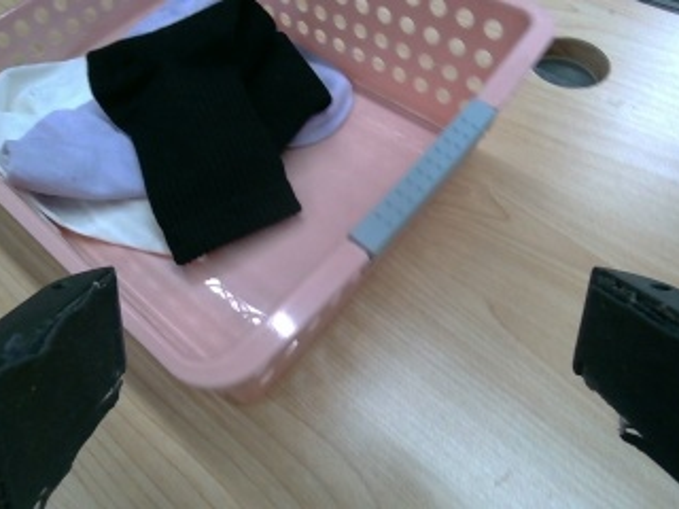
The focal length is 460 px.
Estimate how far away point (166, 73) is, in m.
0.254
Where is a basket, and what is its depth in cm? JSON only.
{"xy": [228, 312], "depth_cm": 22.9}
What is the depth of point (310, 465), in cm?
19.4
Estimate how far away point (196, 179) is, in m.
0.248
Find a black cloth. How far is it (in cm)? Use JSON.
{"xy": [209, 90], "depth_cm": 25.7}
